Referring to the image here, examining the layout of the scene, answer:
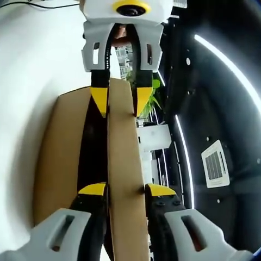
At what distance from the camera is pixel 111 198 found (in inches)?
3.79

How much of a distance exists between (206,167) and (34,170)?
3171mm

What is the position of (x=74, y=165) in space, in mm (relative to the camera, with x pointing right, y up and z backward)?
(-68, -43, -125)

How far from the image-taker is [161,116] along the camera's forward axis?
17.905ft

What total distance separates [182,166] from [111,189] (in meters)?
5.166

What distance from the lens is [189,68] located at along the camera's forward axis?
2.629 meters

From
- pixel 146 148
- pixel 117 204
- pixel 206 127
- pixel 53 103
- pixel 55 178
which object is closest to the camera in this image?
pixel 117 204

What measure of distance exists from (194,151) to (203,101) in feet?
5.197

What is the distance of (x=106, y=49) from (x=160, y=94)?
5.485 meters

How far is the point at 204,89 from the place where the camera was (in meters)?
2.291

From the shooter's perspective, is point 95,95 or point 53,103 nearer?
point 95,95

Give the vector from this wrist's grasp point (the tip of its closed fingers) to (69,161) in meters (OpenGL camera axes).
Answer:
(-0.080, 0.018, -0.001)

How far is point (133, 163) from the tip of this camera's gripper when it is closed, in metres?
0.023

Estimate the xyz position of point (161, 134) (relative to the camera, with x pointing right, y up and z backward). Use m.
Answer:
(1.496, -0.220, -5.434)

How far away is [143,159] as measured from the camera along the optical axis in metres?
1.154

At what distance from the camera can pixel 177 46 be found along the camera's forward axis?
269.2cm

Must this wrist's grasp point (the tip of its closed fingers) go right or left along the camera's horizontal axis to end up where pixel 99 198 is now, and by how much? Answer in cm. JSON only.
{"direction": "left", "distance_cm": 2.6}

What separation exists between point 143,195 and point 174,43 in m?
4.179

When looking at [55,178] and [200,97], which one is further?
[200,97]

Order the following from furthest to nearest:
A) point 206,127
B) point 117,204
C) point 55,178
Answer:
point 206,127 > point 55,178 > point 117,204

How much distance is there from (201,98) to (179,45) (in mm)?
1774

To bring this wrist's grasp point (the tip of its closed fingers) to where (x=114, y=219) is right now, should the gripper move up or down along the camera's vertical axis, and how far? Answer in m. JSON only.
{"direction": "down", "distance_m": 0.027}

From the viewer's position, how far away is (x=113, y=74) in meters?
0.961

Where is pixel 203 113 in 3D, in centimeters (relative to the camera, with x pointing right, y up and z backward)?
(194.3, 44.3, -256.7)

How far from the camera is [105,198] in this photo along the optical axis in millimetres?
82

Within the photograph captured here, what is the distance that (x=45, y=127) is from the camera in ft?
0.555

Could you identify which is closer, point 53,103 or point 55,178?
point 55,178
